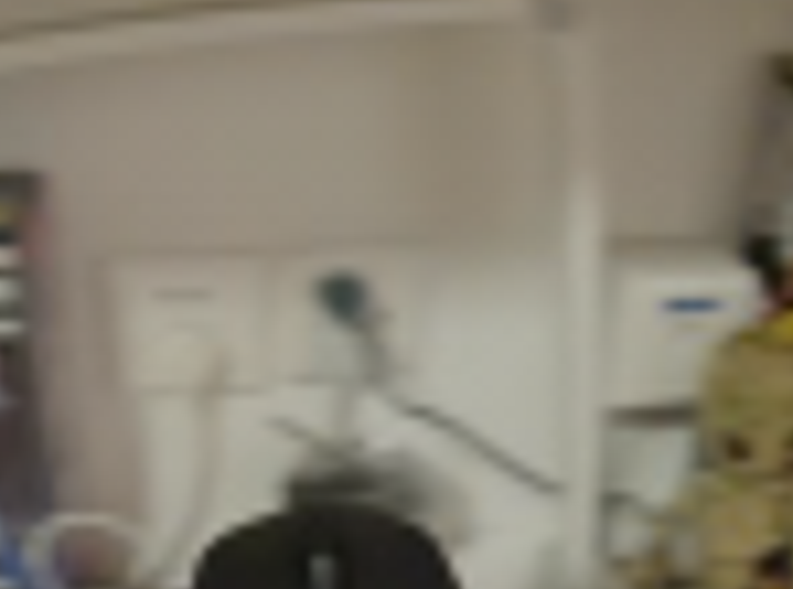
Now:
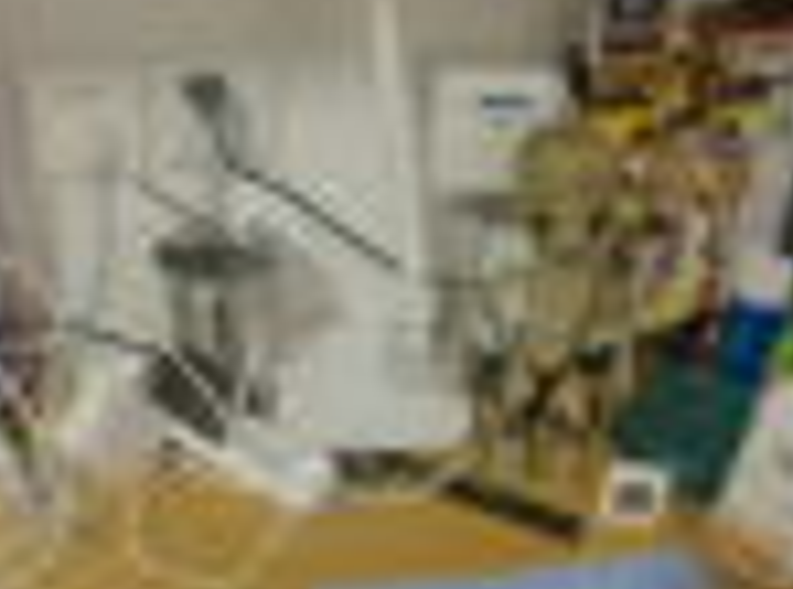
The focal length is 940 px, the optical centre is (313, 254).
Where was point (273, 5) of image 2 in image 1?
[425, 191]
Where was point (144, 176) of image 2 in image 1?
[261, 393]
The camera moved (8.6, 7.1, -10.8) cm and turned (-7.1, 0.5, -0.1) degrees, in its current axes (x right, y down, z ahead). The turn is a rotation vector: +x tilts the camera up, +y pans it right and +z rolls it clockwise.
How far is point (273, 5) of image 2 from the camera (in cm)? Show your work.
In image 1: (425, 191)
Lens distortion: small
Corrected for the turn = (425, 191) rotated by (7.1, -0.5, 0.1) degrees = (419, 73)
Parallax in x = 419 - 273 = 146 px
Pixels from centre = 419 - 313 = 106 px
Depth = (focal length · move right - pixels from centre · move ahead) / parallax = (940 · 8.6 - 106 · (-10.8)) / 146 = (8084 - (-1144.8)) / 146 = 9228.8 / 146 = 63.2 cm
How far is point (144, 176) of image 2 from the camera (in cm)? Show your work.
In image 1: (261, 393)
Lens distortion: small
Corrected for the turn = (261, 393) rotated by (7.1, -0.5, 0.1) degrees = (253, 275)
Parallax in x = 253 - 144 = 109 px
Pixels from centre = 253 - 313 = -60 px
Depth = (focal length · move right - pixels from centre · move ahead) / parallax = (940 · 8.6 - (-60) · (-10.8)) / 109 = (8084 - 648) / 109 = 7436 / 109 = 68.2 cm
